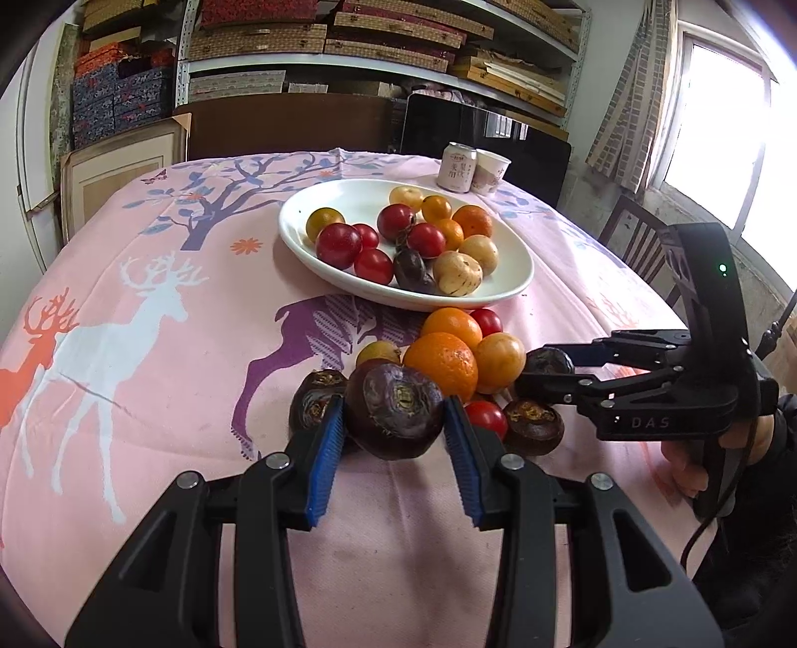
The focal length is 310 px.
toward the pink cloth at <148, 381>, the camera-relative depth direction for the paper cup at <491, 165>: closer
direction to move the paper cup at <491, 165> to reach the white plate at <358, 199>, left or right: left
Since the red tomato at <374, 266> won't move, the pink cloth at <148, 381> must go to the right in the image to meet it.
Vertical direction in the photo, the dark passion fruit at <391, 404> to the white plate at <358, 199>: up.
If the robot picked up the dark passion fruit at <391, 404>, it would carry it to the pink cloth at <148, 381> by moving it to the left in the frame.
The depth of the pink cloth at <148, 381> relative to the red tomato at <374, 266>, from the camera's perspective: closer.
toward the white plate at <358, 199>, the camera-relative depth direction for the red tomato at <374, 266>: farther
